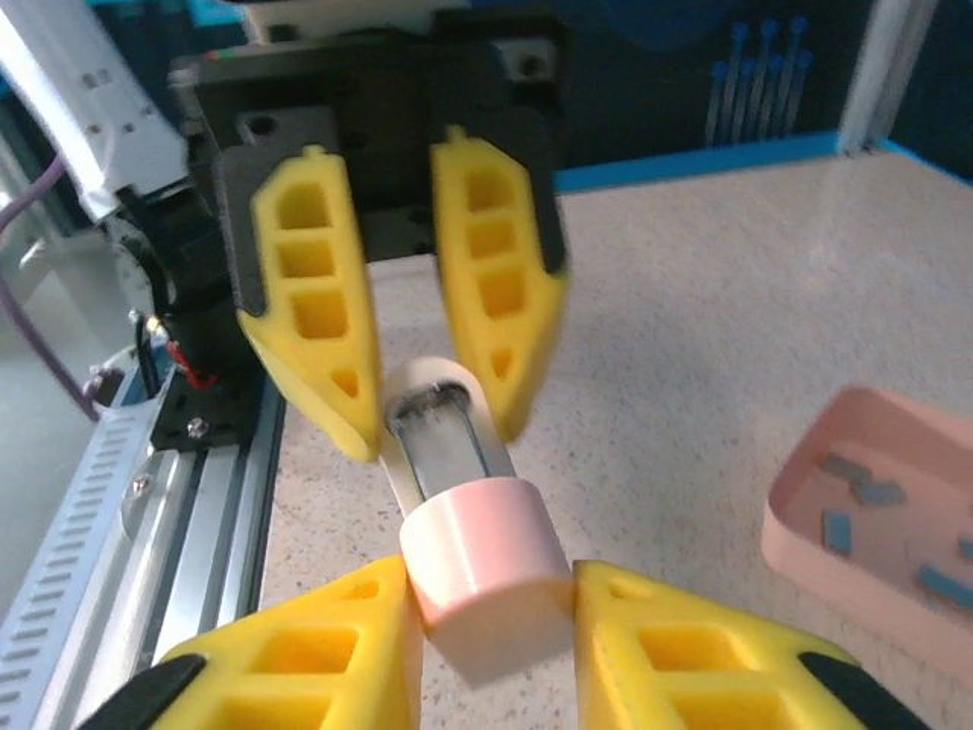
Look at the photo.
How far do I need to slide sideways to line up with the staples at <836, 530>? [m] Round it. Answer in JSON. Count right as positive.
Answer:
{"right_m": 0.19}
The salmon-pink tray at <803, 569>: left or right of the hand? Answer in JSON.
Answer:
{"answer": "right"}
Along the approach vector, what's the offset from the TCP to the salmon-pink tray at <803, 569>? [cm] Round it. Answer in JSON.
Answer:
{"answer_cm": 15}
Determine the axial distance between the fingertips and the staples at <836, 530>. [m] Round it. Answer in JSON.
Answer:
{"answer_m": 0.18}
